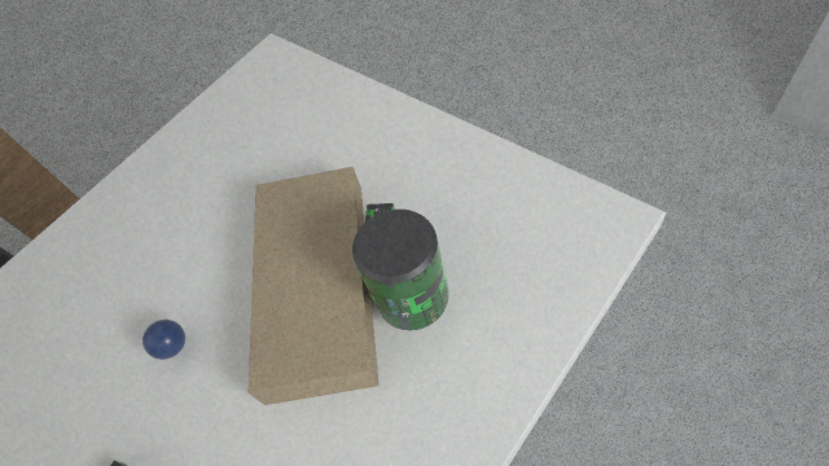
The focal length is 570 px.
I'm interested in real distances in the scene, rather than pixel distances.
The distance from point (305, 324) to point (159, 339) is 0.146 meters.
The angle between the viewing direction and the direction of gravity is 33°.
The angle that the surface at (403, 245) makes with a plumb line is 90°.
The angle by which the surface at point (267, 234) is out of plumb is 90°.
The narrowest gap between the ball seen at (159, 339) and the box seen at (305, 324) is 0.079 meters.
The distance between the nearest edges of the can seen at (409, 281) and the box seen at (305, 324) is 0.005 meters.
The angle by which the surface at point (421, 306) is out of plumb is 0°.
